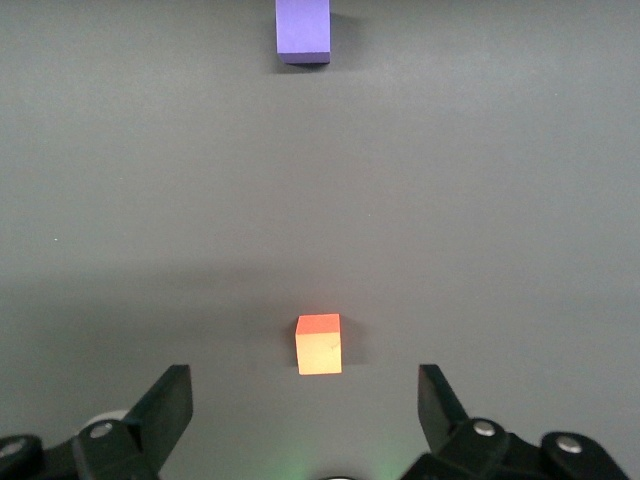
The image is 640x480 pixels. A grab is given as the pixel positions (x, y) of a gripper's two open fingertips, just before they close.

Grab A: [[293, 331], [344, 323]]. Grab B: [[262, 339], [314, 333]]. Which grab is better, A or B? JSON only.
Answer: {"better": "A", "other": "finger_hits_object"}

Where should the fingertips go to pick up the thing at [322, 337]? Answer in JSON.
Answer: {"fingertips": [[292, 344], [347, 341]]}

